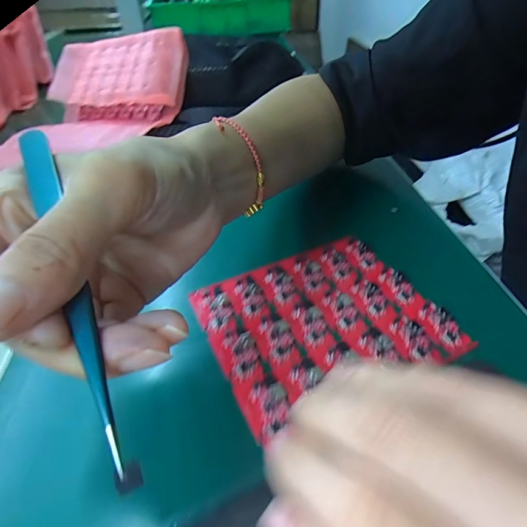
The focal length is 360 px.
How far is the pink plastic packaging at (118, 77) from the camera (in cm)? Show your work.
Endpoints: (52, 79), (186, 79)
Real span ~ 17.9 cm
Apparent span = 186 - 52 = 134 px
Depth = focal length * real span / apparent span = 360 * 17.9 / 134 = 48.1 cm
